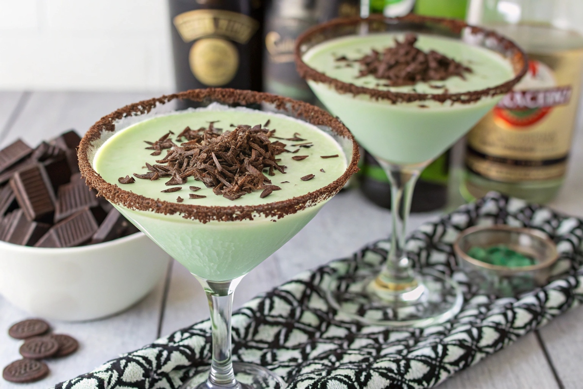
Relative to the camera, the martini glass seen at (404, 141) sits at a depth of 52.3 cm.
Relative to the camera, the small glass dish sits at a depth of 55.0 cm.
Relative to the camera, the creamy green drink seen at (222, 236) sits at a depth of 41.8 cm.
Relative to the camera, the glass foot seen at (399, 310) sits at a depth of 55.6 cm.
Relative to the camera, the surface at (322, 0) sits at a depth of 63.1 cm.
